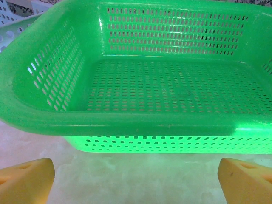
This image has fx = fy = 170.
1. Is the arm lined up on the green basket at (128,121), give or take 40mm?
Yep
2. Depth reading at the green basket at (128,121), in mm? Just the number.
96
